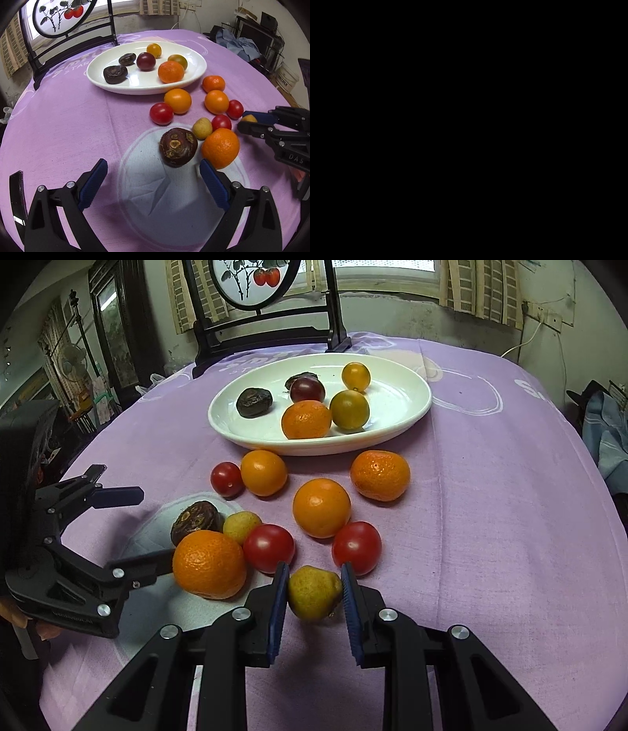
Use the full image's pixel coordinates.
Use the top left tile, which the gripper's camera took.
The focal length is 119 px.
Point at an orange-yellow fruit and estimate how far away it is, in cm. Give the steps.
Position in the image: (177, 101)
Endpoints: (169, 90), (188, 110)
Size in the image = sqrt((188 - 169)^2 + (110 - 90)^2) = 28 px
Physical size ≈ 3.8 cm
Distance from the camera = focal length * physical size / size in the image = 119 * 3.8 / 28 = 16.1 cm
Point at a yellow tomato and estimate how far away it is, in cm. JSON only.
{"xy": [154, 50], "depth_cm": 24.3}
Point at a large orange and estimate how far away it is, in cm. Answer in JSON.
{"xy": [220, 148], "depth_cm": 9.7}
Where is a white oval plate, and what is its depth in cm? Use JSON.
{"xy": [194, 56], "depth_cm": 23.9}
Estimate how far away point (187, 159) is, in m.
0.115
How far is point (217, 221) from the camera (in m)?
0.085
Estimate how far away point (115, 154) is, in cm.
13.5
